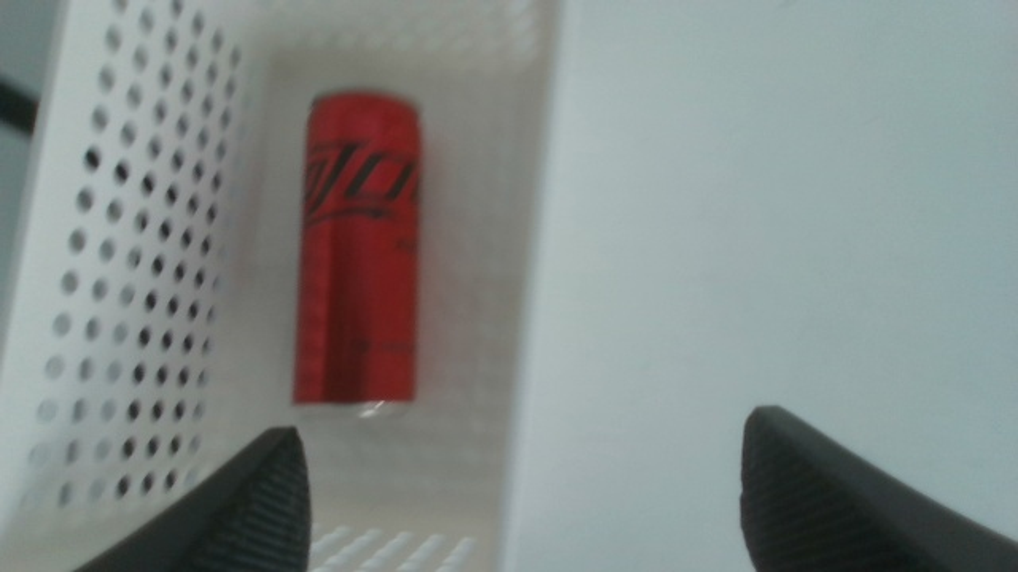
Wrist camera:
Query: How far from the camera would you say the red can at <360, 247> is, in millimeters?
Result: Approx. 308 mm
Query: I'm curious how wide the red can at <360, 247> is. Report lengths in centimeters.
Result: Approx. 5.0 cm
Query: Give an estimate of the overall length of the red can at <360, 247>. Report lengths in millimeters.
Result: Approx. 135 mm
